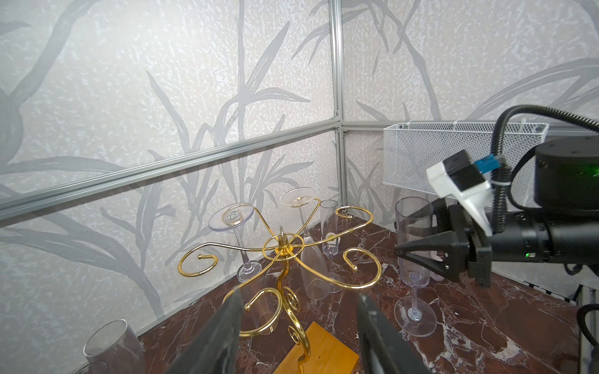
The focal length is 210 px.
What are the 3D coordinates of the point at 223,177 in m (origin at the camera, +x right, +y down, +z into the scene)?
(-0.236, -0.026, 0.662)

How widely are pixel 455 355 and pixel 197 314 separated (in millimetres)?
623

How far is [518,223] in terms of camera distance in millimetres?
241

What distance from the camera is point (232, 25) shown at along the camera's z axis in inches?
23.20

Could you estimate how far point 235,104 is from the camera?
25.19 inches

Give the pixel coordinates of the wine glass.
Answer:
[414, 223]

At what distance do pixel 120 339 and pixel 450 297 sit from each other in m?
0.70

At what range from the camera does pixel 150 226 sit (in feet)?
1.84

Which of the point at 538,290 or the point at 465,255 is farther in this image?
the point at 538,290

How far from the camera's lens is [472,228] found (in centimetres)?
25.3

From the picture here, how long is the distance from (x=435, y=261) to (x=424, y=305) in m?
0.33

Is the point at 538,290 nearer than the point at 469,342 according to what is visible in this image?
No

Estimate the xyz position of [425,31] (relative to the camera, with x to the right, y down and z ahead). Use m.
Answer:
(0.367, -0.419, 0.608)

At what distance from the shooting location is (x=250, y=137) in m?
0.69

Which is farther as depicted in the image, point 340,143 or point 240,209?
point 340,143

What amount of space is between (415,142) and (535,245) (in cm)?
50.9

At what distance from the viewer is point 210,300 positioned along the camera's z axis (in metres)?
0.63

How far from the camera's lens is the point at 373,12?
69.6cm
